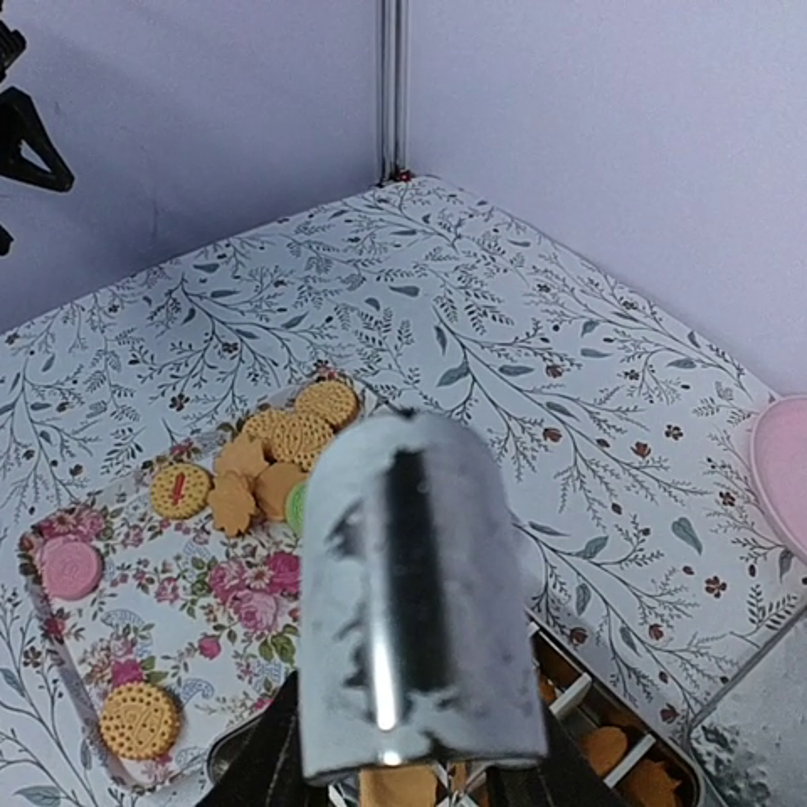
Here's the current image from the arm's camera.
Which side of the image centre is crowded by the floral tray at (189,614), right or left?

left

Would the floral tray at (189,614) mostly fit inside a crop of the image's left half?

yes

Should the camera swing right or left to carry the golden cookie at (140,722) away from the centre of the view?

right

Would the golden cookie be in the half of this photo touching the neighbouring image if the neighbour went on the right?

no

